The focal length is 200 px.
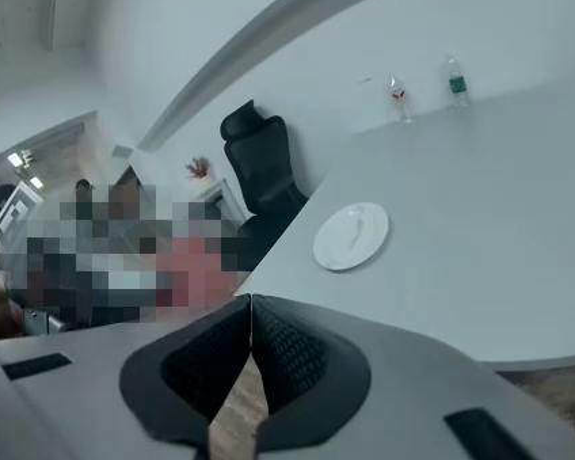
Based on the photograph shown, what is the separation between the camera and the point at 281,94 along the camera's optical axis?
98.1cm

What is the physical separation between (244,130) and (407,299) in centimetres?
119.0

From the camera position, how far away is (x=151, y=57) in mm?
956

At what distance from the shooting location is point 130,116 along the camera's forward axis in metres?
1.452

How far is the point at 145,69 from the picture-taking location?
103.8 centimetres

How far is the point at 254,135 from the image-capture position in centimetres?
113.9

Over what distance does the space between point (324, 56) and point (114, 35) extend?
1871mm

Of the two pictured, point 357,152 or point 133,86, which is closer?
point 357,152

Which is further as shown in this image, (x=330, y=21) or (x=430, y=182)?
(x=330, y=21)

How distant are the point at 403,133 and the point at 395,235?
56.9 centimetres

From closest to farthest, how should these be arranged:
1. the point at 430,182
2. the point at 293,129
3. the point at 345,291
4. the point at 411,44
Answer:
the point at 345,291 → the point at 430,182 → the point at 411,44 → the point at 293,129

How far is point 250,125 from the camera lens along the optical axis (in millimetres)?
1078

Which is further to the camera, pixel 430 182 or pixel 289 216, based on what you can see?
pixel 289 216

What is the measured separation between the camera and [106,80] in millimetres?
1274

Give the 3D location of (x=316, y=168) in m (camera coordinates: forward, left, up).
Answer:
(1.211, -0.183, 0.365)

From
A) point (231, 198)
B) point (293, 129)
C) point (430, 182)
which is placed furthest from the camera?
point (231, 198)

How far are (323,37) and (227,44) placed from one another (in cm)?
49.4

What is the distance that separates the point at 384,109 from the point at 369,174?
0.557m

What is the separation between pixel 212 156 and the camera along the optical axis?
60.02 inches

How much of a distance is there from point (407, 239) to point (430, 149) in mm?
355

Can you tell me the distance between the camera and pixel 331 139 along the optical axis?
1.049 metres

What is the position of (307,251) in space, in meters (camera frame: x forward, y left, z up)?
(0.390, -0.037, -0.041)

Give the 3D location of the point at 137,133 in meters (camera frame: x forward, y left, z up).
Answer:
(1.570, 1.494, 0.943)
